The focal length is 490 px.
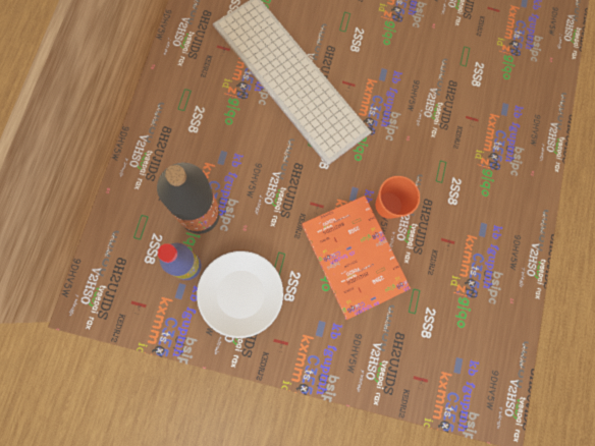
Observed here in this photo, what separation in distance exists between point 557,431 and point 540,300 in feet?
3.766

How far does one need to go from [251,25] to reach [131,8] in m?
0.285

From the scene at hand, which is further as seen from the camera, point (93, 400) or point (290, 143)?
point (93, 400)

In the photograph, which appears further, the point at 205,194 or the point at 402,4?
the point at 402,4

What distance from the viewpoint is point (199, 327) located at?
3.356ft

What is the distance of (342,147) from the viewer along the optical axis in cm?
110.3

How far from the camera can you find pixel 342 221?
1.072 meters

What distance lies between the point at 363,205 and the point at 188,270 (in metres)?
0.408

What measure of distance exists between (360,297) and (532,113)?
62.6 cm

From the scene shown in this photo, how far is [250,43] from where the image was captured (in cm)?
113.4

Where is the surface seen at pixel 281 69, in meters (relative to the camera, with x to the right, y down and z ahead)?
(-0.037, -0.358, 1.127)

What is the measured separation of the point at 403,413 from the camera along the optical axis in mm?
1020

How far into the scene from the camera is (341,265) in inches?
41.48

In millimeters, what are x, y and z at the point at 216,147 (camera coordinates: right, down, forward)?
(-183, -172, 1098)

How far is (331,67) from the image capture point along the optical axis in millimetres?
1156

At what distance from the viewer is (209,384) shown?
1847mm

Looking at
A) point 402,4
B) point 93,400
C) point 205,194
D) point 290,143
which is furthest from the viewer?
point 93,400

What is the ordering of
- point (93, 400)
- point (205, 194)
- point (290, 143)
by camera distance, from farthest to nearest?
point (93, 400) → point (290, 143) → point (205, 194)

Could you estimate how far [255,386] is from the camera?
1857 millimetres

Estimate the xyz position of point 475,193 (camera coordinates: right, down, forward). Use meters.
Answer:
(0.414, -0.068, 1.123)

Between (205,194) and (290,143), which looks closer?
(205,194)

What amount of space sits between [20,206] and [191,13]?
589mm

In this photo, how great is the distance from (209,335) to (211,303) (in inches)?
2.58
